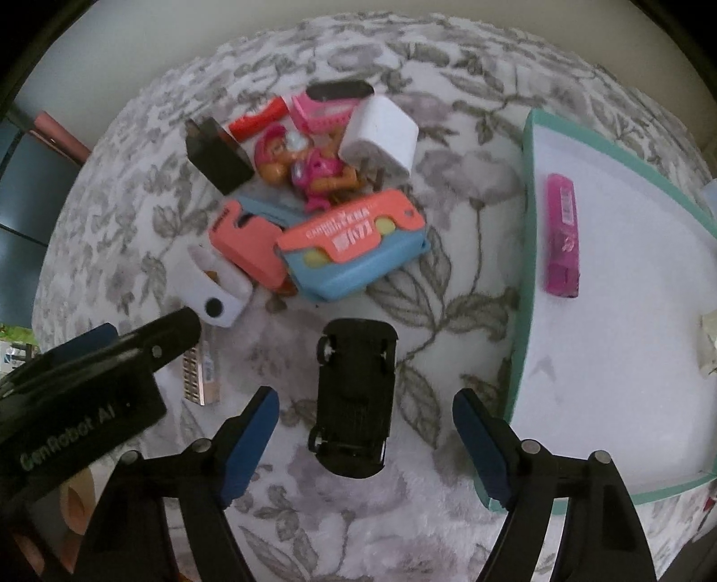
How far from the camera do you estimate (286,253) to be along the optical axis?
119 millimetres

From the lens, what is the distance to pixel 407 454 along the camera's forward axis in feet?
0.432

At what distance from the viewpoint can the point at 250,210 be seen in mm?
152

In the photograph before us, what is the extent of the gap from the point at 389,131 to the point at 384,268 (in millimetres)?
80

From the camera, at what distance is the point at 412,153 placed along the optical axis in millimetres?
144

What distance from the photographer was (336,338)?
123 mm

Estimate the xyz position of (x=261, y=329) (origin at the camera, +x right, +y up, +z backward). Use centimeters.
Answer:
(-6.1, -0.8, -15.7)

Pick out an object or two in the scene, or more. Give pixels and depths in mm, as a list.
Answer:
- black toy car (354, 394): 115 mm
- pink bar (562, 235): 121 mm
- teal-rimmed tray (523, 314): 116 mm
- coral-and-blue case (354, 242): 123 mm

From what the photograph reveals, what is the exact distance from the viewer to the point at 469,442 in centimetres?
8.8

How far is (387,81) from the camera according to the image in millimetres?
177

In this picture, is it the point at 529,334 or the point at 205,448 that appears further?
the point at 529,334

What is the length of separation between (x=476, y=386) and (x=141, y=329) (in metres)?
0.159

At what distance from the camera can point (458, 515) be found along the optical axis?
119 mm

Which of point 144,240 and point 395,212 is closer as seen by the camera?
point 395,212

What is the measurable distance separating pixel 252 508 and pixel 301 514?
36 mm

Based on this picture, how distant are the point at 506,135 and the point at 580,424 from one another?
0.656 ft

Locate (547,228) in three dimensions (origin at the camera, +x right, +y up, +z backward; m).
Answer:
(0.109, 0.052, -0.131)

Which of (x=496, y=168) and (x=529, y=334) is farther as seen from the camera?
(x=496, y=168)
